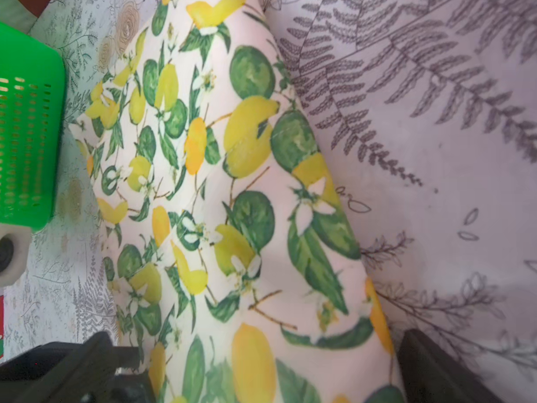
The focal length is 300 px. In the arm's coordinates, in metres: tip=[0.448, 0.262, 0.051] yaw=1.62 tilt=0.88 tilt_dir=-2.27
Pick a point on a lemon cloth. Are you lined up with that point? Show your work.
Lemon cloth: at (240, 285)
Going straight down, the gripper lands at: (269, 345)
Error right in the image: about -0.017 m
Error up in the image: about 0.016 m
Image right, in the arm's axes = (cos(yaw), sin(yaw)) = (cos(1.62), sin(1.62)) = (-0.049, 0.999)
Image up, in the arm's axes = (-sin(yaw), cos(yaw)) = (-0.999, -0.049)
Move = error right * image right + error up * image up = -0.017 * (-0.049, 0.999) + 0.016 * (-0.999, -0.049) = (-0.015, -0.018) m
New position = tip + move = (0.448, 0.262) + (-0.015, -0.018) = (0.433, 0.244) m
Length of the move = sqrt((-0.015)^2 + (-0.018)^2) = 0.023 m
Lined up (within 0.02 m)? 0.023 >= 0.02, so no
